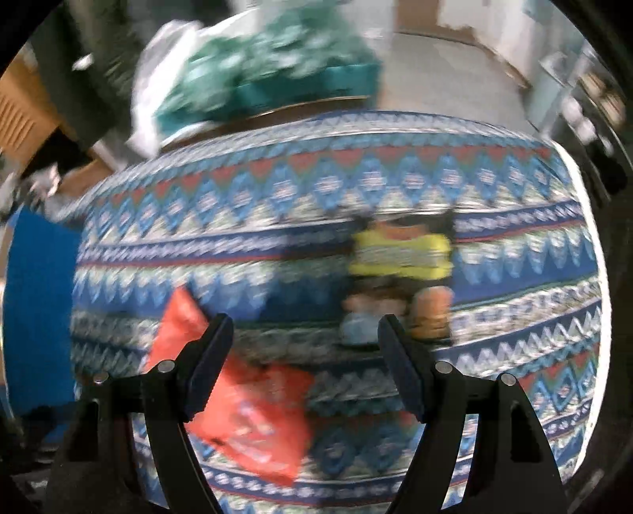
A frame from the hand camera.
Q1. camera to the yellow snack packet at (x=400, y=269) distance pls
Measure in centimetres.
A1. 14.6 centimetres

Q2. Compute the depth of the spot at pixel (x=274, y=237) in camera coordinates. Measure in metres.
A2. 0.172 metres

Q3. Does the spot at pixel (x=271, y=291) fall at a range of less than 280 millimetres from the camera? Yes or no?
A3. Yes

